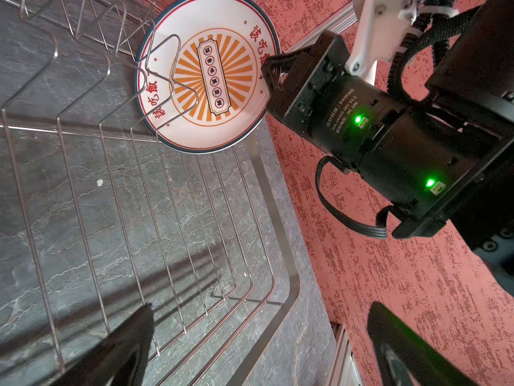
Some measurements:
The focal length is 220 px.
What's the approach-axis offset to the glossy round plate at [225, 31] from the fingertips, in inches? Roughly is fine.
9

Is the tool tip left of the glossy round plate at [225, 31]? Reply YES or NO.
NO

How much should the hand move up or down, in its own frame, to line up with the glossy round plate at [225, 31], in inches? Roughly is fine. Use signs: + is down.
-5

